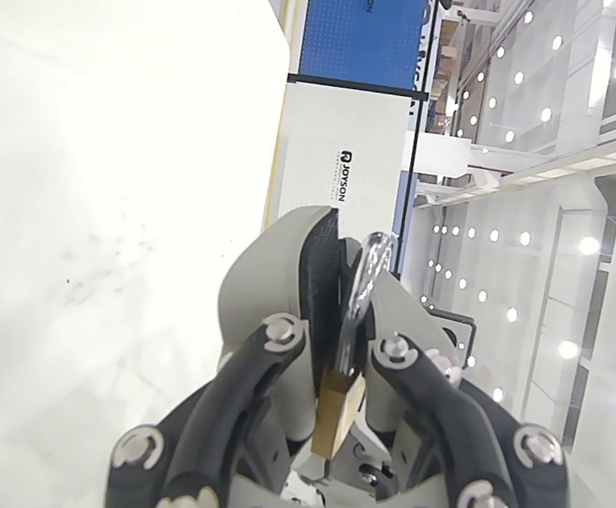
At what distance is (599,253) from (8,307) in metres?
9.128

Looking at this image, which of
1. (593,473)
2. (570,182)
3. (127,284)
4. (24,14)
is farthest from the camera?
(570,182)

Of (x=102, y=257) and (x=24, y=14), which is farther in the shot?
(x=102, y=257)

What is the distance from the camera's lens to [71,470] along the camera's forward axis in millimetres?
298

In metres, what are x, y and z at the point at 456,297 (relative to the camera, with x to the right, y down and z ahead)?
(3.582, 1.060, 9.465)

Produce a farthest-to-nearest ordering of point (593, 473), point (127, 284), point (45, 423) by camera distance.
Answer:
point (593, 473) > point (127, 284) > point (45, 423)

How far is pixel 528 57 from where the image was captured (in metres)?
8.218

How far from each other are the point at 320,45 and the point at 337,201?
1.178 m

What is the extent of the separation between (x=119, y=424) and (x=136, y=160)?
222mm

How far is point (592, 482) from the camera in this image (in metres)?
6.819

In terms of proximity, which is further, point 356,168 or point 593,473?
point 593,473

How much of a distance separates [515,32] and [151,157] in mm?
11039

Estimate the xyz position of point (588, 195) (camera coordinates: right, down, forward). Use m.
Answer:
(5.625, -1.168, 7.485)

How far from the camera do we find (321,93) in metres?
3.044

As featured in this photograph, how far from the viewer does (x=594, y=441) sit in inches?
271.70

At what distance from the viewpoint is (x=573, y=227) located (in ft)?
25.566

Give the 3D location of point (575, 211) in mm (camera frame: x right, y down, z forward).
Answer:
(5521, -887, 7740)

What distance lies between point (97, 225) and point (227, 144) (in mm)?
228

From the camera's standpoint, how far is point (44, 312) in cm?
23.5

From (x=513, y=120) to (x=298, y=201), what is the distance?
7.771 metres

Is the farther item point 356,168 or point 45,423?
point 356,168

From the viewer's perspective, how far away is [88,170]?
24.7cm

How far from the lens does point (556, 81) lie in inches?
304.39
